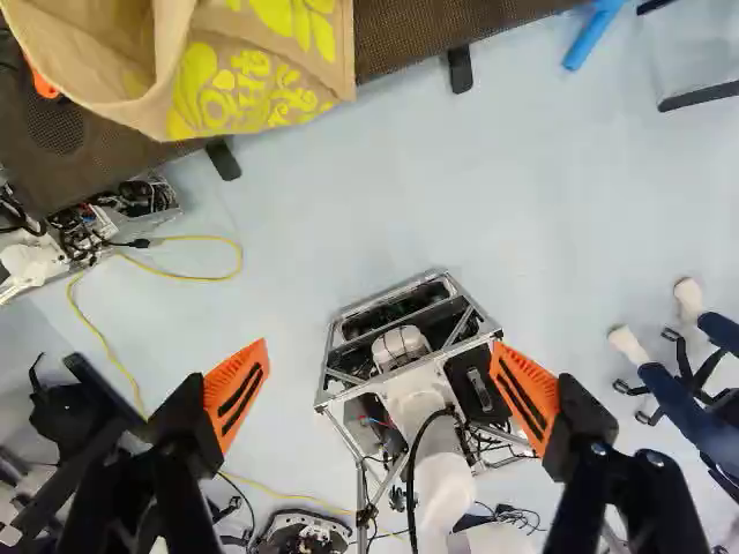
- Does the camera see the bag at column 248, row 75 at a greater distance than the surface at column 99, row 431? Write 1 for yes and 0 for no.
- 0
- What's the as-the-crow-flies distance from the bag at column 248, row 75 to the surface at column 635, row 324? Reply in plain English.
- It's about 1.844 metres.
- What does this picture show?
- It shows a pale floor seen from above between two orange-tipped gripper fingers, with a metal-framed robot base below, a tan bag on a dark mesh surface above, and a person's legs in blue trousers at the right.
- in the picture how much farther away the surface at column 635, row 324 is than the surface at column 463, row 233
Reply in plain English.
- by 0.220 metres
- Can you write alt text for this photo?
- An overhead view of a lab floor with a wheeled metal robot base, a yellow cable and a tan bag with yellow print.
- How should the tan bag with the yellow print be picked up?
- Grip it by its upper rim or a fold of the fabric and lift it slowly, in case there is something inside.
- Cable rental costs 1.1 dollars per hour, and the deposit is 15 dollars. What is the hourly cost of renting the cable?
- 1.1 dollars per hour
